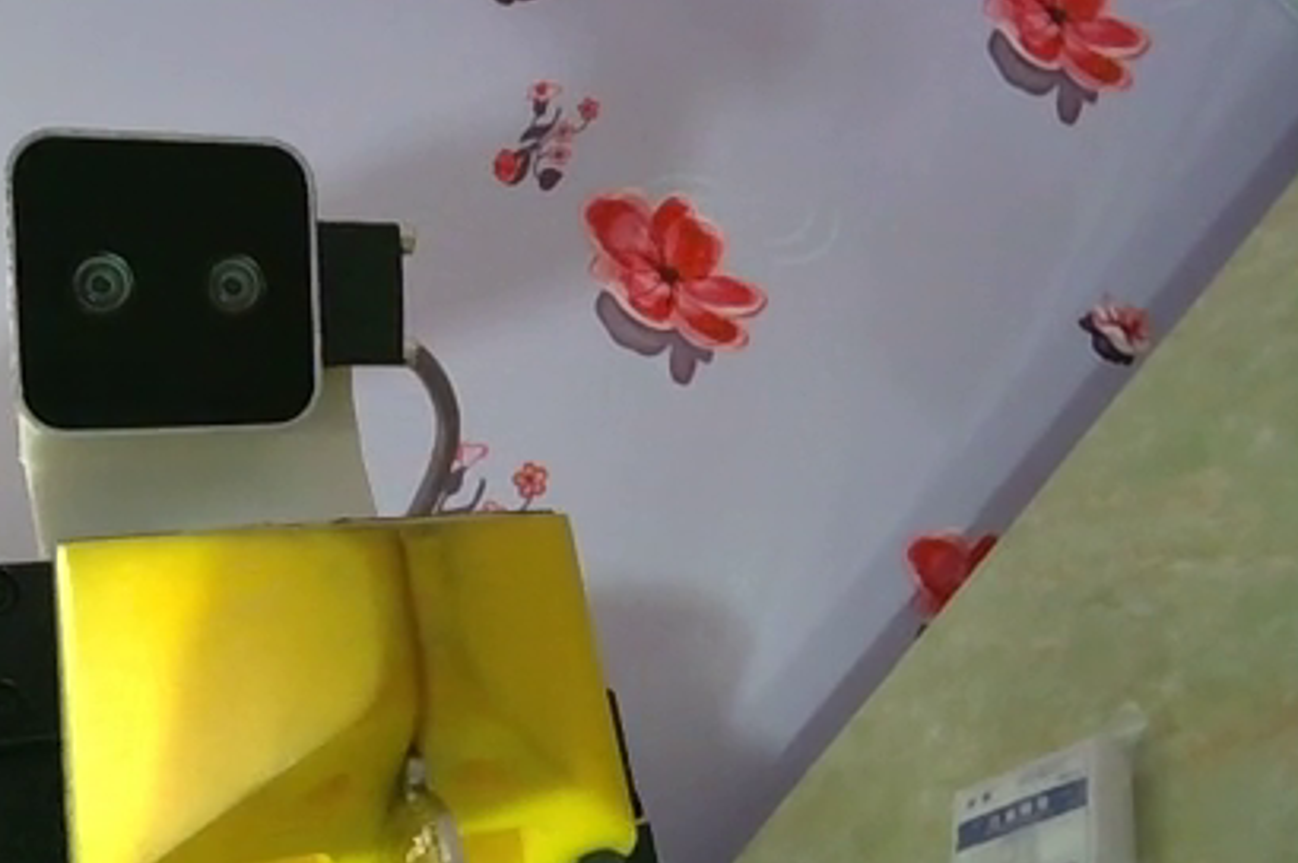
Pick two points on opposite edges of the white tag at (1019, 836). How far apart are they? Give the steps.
True size ~ 6.8 cm
Endpoints: (953, 836), (1134, 836)
Size in the image = 1134 - 953 = 181 px
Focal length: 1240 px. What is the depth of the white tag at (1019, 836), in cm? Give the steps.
Depth = focal length * true size / size in the image = 1240 * 6.8 / 181 = 46.6 cm
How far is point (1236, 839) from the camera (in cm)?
40.0
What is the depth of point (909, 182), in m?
0.72
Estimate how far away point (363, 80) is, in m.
0.69
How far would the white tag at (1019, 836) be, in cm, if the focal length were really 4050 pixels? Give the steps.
Depth = focal length * true size / size in the image = 4050 * 6.8 / 181 = 152.2 cm
